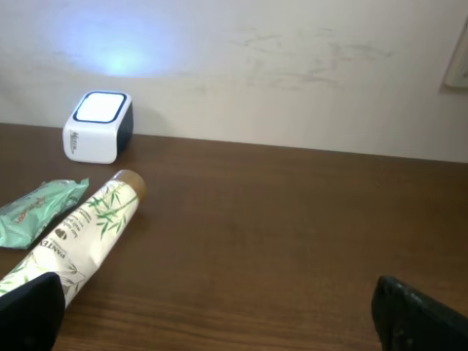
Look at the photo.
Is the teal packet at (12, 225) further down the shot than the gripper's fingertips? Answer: No.
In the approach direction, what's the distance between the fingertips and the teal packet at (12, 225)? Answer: 0.20 metres in the pointing direction.
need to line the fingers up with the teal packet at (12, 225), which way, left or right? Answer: The answer is left.
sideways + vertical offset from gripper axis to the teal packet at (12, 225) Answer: Move the gripper 0.21 metres to the left and 0.11 metres down.
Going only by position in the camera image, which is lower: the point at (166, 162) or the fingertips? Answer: The fingertips are lower in the camera image.
